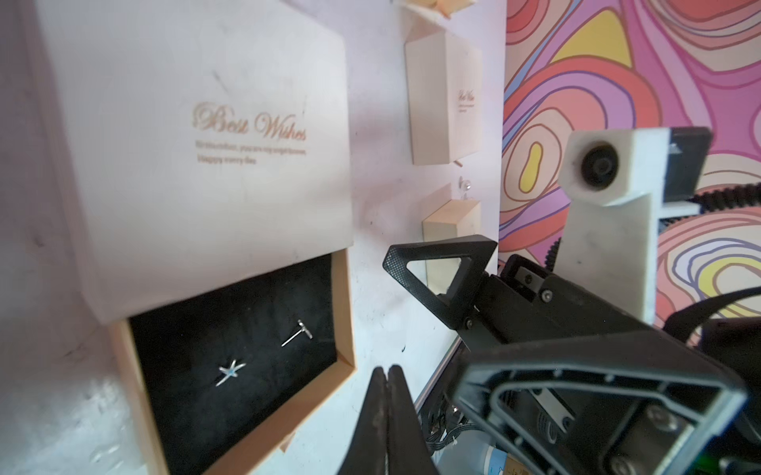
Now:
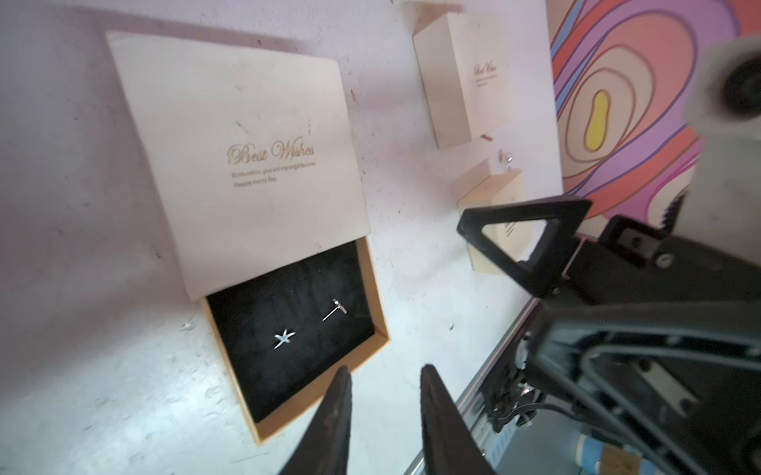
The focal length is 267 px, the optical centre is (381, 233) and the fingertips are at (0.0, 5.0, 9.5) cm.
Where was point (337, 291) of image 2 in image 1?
[303, 310]
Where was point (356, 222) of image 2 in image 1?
[340, 230]
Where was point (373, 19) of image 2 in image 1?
[373, 13]
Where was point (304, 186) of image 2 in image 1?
[287, 178]
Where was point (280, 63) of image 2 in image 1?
[283, 16]
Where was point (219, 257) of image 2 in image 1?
[158, 259]
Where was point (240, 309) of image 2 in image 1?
[174, 334]
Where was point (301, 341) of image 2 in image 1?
[251, 374]
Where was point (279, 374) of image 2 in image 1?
[217, 420]
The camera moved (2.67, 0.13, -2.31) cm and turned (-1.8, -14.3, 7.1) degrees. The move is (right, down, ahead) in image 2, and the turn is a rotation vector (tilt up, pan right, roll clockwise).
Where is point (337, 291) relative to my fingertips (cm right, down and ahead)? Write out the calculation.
Match in image 1: (303, 310)
Lens distortion: small
Corrected for the turn = (303, 310) rotated by (1.8, 14.3, -7.1) degrees = (381, 303)
Shift in x = 381 - 337 = 44 px
Pixels from centre = 381 - 381 = 0 px
Depth = (focal length × move right - pixels from centre × move ahead) / shift = (267 × 2.67 - 0 × (-2.31)) / 44 = (712.89 - 0) / 44 = 712.89 / 44 = 16.2 cm
Right of the camera ≈ -2.7 cm
Down from the camera ≈ 3.3 cm
Offset = (right, down, depth) - fingertips = (-2.7, 3.3, 16.2) - (0.0, 5.0, 9.5) = (-2.7, -1.7, 6.7) cm
Between the fingers? no
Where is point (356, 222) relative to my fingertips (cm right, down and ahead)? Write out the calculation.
Match in image 1: (340, 230)
Lens distortion: small
Corrected for the turn = (340, 230) rotated by (1.8, 14.3, -7.1) degrees = (406, 223)
Shift in x = 406 - 356 = 50 px
Pixels from centre = 406 - 381 = 25 px
Depth = (focal length × move right - pixels from centre × move ahead) / shift = (267 × 2.67 - 25 × (-2.31)) / 50 = (712.89 - (-57.75)) / 50 = 770.64 / 50 = 15.4 cm
Right of the camera = (x - centre x) × depth / focal length = (356 - 381) × 15.4 / 267 = -1.4 cm
Down from the camera = (y - centre y) × depth / focal length = (222 - 233) × 15.4 / 267 = -0.6 cm
Offset = (right, down, depth) - fingertips = (-1.4, -0.6, 15.4) - (0.0, 5.0, 9.5) = (-1.4, -5.6, 5.9) cm
Between the fingers? no
